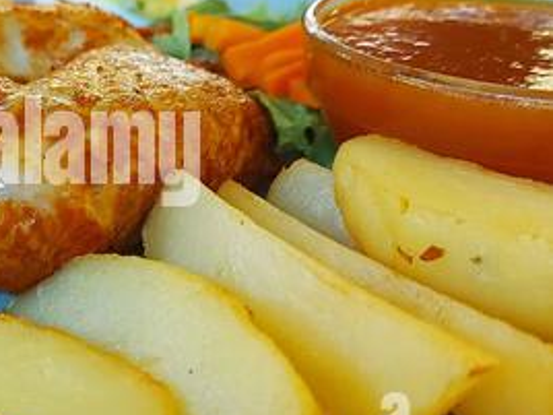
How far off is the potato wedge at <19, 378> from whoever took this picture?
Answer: 30.0 centimeters
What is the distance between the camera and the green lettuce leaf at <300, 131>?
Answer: 39.2 centimeters
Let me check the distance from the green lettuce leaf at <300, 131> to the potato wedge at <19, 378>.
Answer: 12.1 centimeters
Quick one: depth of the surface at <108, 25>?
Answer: 39.6 centimeters
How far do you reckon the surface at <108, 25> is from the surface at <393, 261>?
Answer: 10.7 centimeters
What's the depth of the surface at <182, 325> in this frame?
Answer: 30.2 centimeters
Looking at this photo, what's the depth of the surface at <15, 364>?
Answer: 30.2 centimeters
